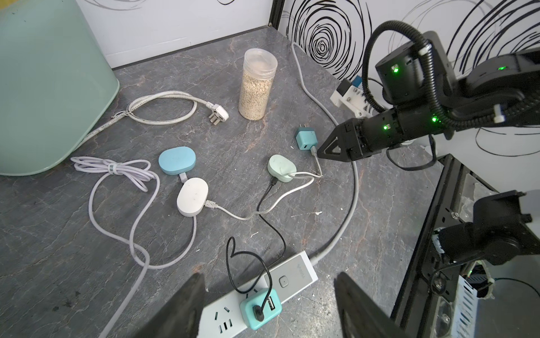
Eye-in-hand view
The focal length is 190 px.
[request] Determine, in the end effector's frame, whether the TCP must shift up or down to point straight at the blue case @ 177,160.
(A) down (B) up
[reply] A
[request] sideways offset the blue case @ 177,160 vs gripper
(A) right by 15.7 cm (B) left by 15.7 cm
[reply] B
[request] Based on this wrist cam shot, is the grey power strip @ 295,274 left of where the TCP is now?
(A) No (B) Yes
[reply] A
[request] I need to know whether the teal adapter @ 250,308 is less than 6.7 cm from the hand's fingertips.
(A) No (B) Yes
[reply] A
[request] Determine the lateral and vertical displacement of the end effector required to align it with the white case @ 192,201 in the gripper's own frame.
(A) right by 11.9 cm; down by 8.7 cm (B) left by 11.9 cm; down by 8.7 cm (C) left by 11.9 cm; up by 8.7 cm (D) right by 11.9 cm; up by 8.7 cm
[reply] B
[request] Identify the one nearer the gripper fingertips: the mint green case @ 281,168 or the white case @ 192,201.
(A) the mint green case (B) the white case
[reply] B
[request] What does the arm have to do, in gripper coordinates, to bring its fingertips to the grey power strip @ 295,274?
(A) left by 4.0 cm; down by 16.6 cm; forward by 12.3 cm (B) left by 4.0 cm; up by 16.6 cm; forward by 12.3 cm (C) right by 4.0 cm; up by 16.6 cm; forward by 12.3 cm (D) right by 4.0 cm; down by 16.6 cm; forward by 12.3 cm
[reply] D
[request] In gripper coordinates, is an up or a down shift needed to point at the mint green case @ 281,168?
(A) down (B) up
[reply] A
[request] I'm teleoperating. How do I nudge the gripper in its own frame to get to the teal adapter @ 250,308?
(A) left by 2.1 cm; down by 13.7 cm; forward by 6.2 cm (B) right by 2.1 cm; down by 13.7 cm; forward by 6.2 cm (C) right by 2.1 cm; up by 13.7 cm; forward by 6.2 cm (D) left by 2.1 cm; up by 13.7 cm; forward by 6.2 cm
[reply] A
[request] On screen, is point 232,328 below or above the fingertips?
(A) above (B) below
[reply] B
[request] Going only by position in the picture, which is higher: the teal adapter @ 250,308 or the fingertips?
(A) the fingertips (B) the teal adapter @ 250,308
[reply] A
